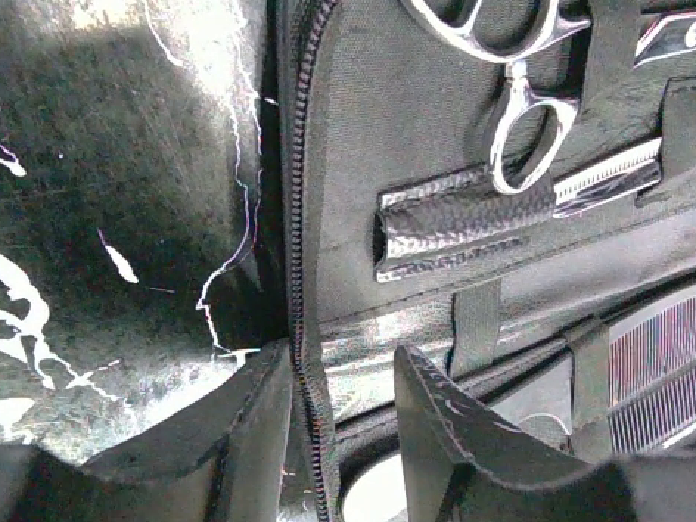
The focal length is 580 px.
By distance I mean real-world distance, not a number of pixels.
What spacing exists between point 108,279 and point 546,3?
0.11 metres

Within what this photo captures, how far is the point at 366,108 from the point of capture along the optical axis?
0.12m

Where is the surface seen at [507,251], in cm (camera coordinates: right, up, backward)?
(4.7, 0.3, -17.0)

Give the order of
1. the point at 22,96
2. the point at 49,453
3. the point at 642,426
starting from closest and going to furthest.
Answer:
the point at 49,453
the point at 22,96
the point at 642,426

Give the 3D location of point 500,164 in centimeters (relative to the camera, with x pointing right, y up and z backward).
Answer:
(3.8, 2.4, -14.6)

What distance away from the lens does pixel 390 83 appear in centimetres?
12.5

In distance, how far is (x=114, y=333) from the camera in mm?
124

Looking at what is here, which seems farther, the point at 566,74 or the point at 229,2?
the point at 566,74

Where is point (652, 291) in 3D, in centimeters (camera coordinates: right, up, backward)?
(11.9, -1.2, -22.2)

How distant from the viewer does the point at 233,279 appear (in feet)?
0.44

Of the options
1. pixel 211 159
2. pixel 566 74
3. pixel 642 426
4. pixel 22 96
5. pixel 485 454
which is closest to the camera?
pixel 485 454

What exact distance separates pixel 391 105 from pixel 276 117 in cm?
2.6

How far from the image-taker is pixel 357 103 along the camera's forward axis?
4.87 inches

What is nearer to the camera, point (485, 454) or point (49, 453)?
point (49, 453)

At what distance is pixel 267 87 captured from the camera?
11.8cm

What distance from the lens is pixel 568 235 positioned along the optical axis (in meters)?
0.18

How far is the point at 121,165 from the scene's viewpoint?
0.11 m

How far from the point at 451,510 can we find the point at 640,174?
5.58 inches

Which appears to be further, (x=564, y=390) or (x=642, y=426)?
(x=642, y=426)

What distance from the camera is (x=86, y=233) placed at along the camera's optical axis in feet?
0.37

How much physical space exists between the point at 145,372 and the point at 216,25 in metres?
0.08

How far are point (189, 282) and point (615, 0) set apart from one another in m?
0.12

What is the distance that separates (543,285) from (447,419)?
0.356 ft
